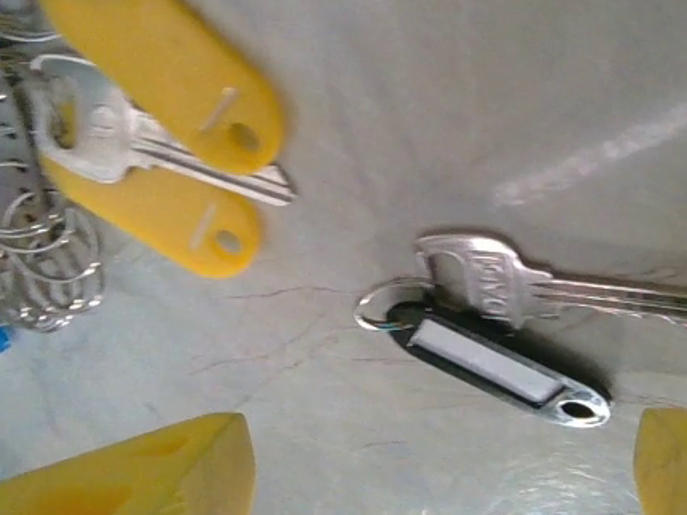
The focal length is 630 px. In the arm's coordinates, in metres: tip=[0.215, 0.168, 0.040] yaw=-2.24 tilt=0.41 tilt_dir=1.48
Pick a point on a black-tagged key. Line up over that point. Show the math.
Black-tagged key: pixel (552, 287)
Going straight down, the gripper lands at: (498, 292)
Offset right in the picture: about 0.010 m
Offset up in the picture: about 0.004 m
Picture right, in the arm's axes = (cos(yaw), sin(yaw)) = (cos(-2.24), sin(-2.24)) = (-0.620, -0.784)
Picture up, in the arm's axes = (-sin(yaw), cos(yaw)) = (0.784, -0.620)
Move = offset right * picture right + offset up * picture up = 0.010 * (-0.620, -0.784) + 0.004 * (0.784, -0.620) = (-0.003, -0.010) m
New position = tip + move = (0.215, 0.168) + (-0.003, -0.010) = (0.212, 0.158) m
Distance to move = sqrt((-0.003)^2 + (-0.010)^2) = 0.010 m
Already lined up (within 0.02 m)? 0.010 < 0.02, so yes
